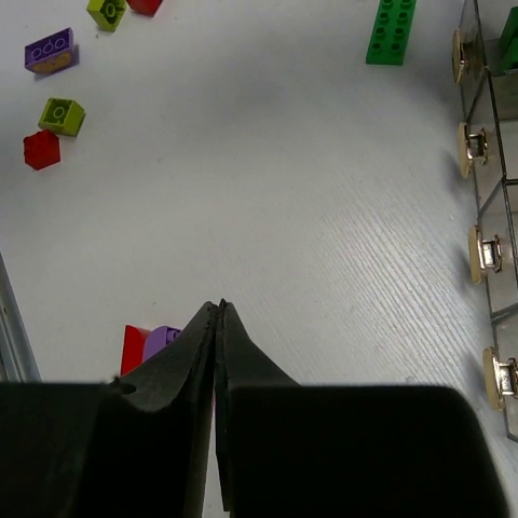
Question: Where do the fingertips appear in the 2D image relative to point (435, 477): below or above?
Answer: In the 2D image, the fingertips are above point (435, 477).

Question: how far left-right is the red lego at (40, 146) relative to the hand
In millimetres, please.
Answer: 208mm to the left to line up with the red lego at (40, 146).

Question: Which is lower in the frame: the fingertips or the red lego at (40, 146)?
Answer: In the frame, the fingertips appear lower than the red lego at (40, 146).

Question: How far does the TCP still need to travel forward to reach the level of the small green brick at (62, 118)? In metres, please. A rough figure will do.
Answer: Around 0.33m forward.

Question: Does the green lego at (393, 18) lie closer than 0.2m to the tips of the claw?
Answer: no

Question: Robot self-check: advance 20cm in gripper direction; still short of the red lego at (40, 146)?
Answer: yes

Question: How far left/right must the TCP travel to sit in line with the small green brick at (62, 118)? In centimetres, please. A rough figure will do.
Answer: Something like 18cm to the left.

